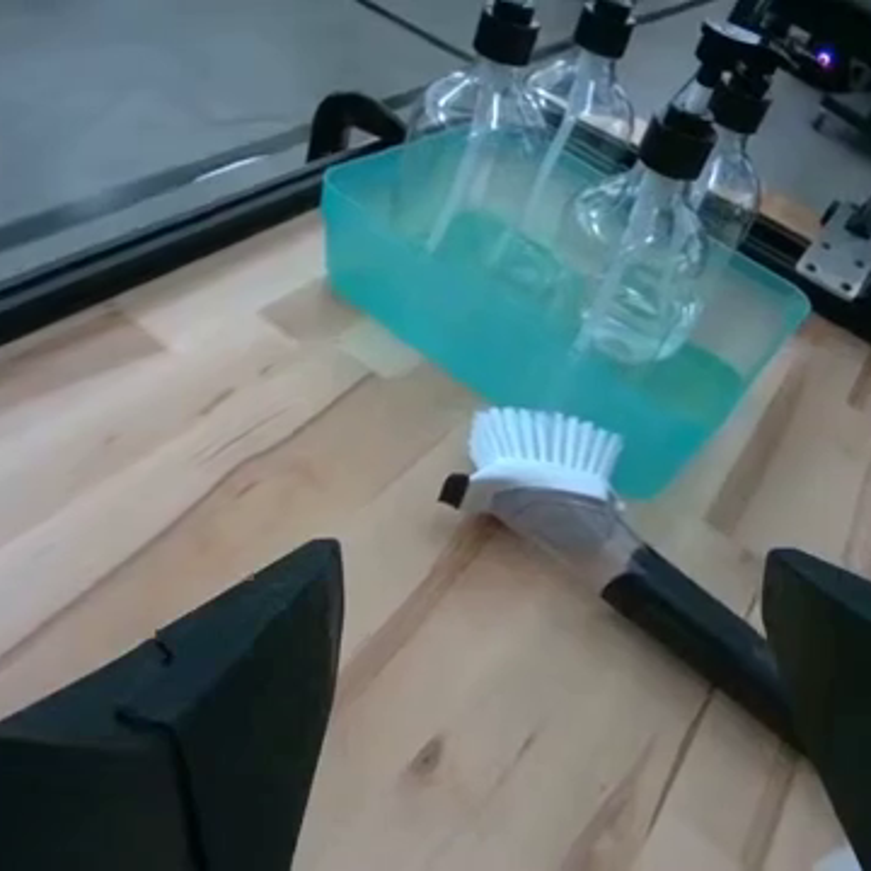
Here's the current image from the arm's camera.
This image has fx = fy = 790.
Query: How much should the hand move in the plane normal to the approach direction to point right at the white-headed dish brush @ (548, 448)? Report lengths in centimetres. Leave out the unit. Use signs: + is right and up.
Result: [1.6, -7.7]
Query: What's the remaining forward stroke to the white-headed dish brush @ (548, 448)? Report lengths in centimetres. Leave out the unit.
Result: 25.8
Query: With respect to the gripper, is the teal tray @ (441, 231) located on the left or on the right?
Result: left
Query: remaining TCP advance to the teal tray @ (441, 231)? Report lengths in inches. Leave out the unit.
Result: 14.3
